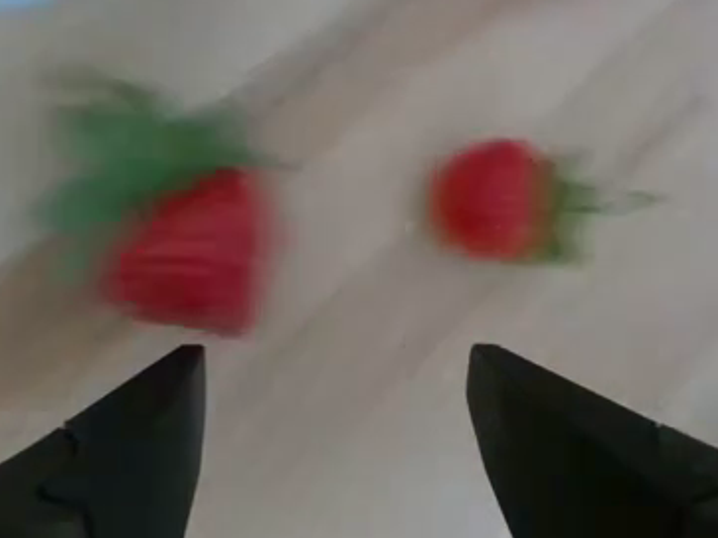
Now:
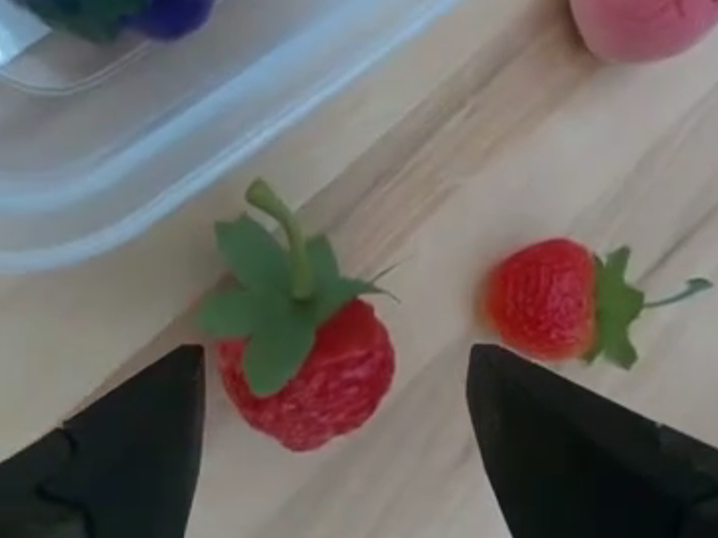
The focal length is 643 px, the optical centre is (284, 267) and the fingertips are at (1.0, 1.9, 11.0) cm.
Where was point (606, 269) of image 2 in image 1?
[556, 172]
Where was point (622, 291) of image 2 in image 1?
[570, 190]
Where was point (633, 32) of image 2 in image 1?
out of view
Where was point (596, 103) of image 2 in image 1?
[551, 8]
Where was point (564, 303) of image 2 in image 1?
[512, 204]
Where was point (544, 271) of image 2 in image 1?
[492, 172]
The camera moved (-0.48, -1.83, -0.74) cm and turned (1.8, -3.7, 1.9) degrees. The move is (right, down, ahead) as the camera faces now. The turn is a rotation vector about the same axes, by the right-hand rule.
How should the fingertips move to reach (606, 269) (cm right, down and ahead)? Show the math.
In image 1: (556, 172)
Lens distortion: small
Corrected for the turn = (556, 172) rotated by (-1.8, 3.7, -1.9) degrees = (602, 180)
Parallax in y = 180 − 269 = -89 px
Pixels from centre = 180 − 267 = -87 px
Depth = (focal length × move down − pixels from centre × move ahead) ÷ parallax = (643 × (-1.83) − (-87) × (-0.74)) ÷ (-89) = (-1176.69 − 64.38) ÷ (-89) = -1241.07 ÷ (-89) = 13.9 cm
Right of the camera = (x − centre x) × depth ÷ focal length = (606 − 284) × 13.9 ÷ 643 = 7.0 cm
Down from the camera = (y − centre y) × depth ÷ focal length = (269 − 267) × 13.9 ÷ 643 = 0.0 cm
From the fingertips = (right, down, depth) − fingertips = (7.0, 0.0, 13.9) − (1.0, 1.9, 11.0) = (6.0, -1.9, 2.9) cm
Is that point where the fingertips would close? no
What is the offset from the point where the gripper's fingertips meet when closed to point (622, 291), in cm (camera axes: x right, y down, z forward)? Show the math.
In image 1: (570, 190)
Lens distortion: small
Corrected for the turn = (570, 190) rotated by (-1.8, 3.7, -1.9) degrees = (618, 198)
Parallax in y = 198 − 291 = -93 px
Pixels from centre = 198 − 267 = -69 px
Depth = (focal length × move down − pixels from centre × move ahead) ÷ parallax = (643 × (-1.83) − (-69) × (-0.74)) ÷ (-93) = (-1176.69 − 51.06) ÷ (-93) = -1227.75 ÷ (-93) = 13.2 cm
Right of the camera = (x − centre x) × depth ÷ focal length = (622 − 284) × 13.2 ÷ 643 = 6.9 cm
Down from the camera = (y − centre y) × depth ÷ focal length = (291 − 267) × 13.2 ÷ 643 = 0.5 cm
From the fingertips = (right, down, depth) − fingertips = (6.9, 0.5, 13.2) − (1.0, 1.9, 11.0) = (5.9, -1.4, 2.2) cm
Is that point where the fingertips would close? no
